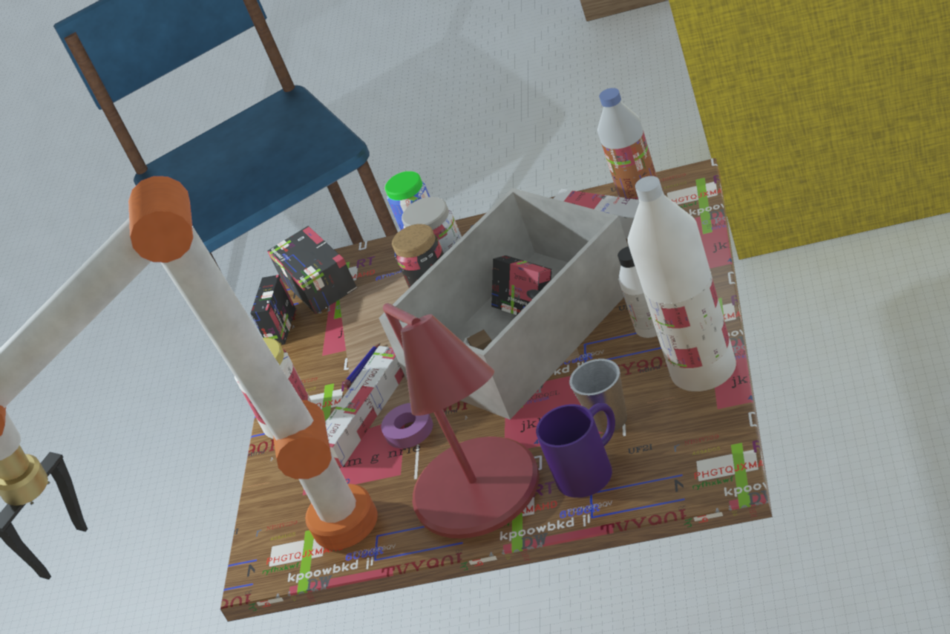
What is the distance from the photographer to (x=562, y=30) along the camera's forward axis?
4563 mm

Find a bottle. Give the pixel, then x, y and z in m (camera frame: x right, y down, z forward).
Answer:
[680,291], at (0.255, -0.032, 2.092)

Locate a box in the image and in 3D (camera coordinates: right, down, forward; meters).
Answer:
(516,283), at (0.059, -0.048, 2.395)

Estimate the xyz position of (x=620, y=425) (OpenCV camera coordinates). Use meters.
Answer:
(0.189, 0.141, 2.190)

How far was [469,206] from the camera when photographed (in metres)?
4.070

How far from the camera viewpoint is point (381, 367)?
7.785 feet

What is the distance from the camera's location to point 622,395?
217.1cm

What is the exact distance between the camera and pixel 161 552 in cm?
347.4

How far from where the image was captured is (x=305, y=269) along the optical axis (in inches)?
101.31

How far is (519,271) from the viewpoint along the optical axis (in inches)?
93.95

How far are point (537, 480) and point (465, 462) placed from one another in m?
0.095

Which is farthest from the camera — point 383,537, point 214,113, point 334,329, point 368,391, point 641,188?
point 214,113

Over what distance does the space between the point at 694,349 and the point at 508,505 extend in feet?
1.016

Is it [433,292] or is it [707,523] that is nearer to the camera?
[707,523]

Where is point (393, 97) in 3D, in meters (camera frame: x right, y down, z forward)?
(-0.220, -0.595, 4.569)

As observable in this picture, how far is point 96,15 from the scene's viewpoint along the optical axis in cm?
353.2

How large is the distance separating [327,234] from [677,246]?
2205 millimetres

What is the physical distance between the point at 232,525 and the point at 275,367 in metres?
1.511

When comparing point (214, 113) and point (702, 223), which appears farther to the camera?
point (214, 113)
